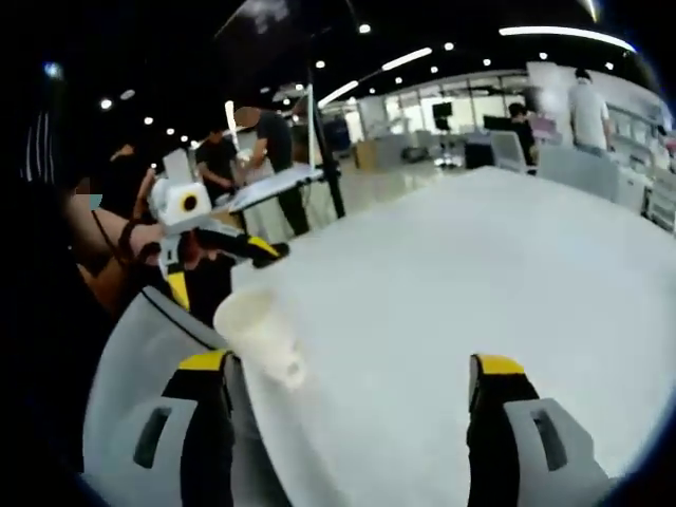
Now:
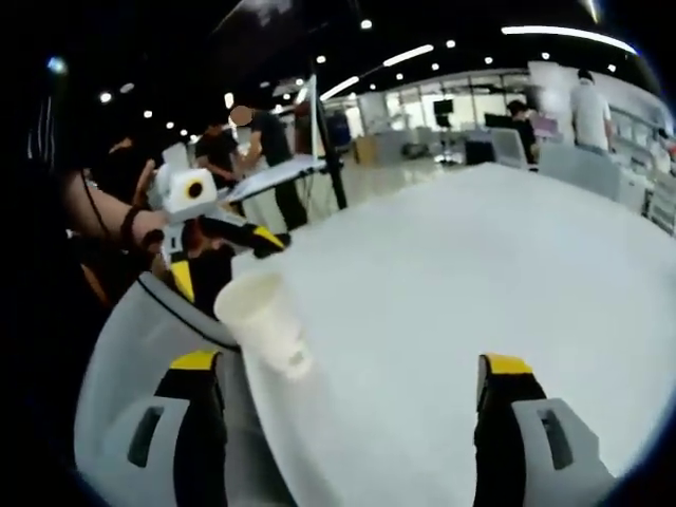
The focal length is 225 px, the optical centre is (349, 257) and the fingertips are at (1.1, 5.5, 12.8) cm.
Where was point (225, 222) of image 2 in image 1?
[221, 233]
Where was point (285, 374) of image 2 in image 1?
[283, 384]
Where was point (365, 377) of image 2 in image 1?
[360, 385]
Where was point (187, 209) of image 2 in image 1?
[183, 222]
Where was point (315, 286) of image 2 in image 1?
[312, 296]
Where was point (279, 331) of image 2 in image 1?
[276, 343]
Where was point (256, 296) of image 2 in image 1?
[252, 310]
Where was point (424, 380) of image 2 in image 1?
[418, 385]
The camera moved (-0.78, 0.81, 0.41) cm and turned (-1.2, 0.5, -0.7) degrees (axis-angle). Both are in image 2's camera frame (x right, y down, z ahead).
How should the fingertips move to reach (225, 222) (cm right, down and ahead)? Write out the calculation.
Match in image 1: (221, 233)
Lens distortion: too large to triangulate
Estimated depth ≈ 26.6 cm
Right of the camera ≈ -16.7 cm
Down from the camera ≈ -4.7 cm
From the fingertips = (right, down, depth) − fingertips = (-16.7, -4.7, 26.6) − (1.1, 5.5, 12.8) = (-17.8, -10.2, 13.8) cm
Between the fingers? no
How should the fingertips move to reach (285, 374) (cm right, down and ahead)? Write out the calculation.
Match in image 1: (283, 384)
Lens distortion: too large to triangulate
Estimated depth ≈ 21.9 cm
Right of the camera ≈ -7.1 cm
Down from the camera ≈ 13.1 cm
From the fingertips = (right, down, depth) − fingertips = (-7.1, 13.1, 21.9) − (1.1, 5.5, 12.8) = (-8.2, 7.6, 9.1) cm
Between the fingers? no
